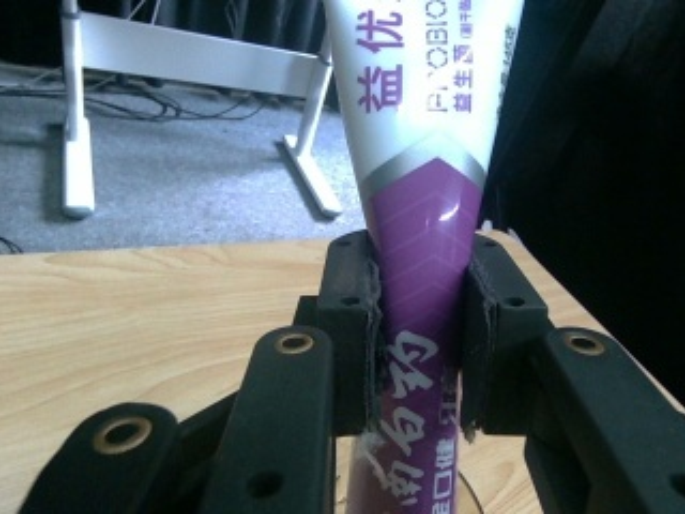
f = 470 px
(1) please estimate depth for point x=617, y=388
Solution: 6 centimetres.
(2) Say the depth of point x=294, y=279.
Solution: 40 centimetres.
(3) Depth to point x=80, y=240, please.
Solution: 119 centimetres.
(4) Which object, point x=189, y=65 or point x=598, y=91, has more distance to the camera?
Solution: Point x=189, y=65.
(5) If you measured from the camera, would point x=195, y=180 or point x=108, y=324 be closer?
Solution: Point x=108, y=324.
